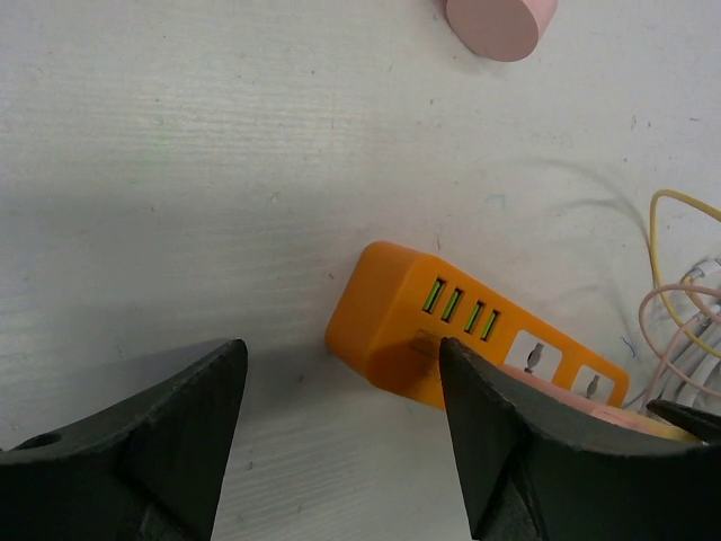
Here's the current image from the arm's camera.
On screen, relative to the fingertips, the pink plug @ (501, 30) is higher.
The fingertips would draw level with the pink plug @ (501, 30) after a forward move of 8.9 centimeters.
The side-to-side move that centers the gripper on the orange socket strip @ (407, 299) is 2.1 centimeters to the right.
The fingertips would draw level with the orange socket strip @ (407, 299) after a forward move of 1.1 centimeters.
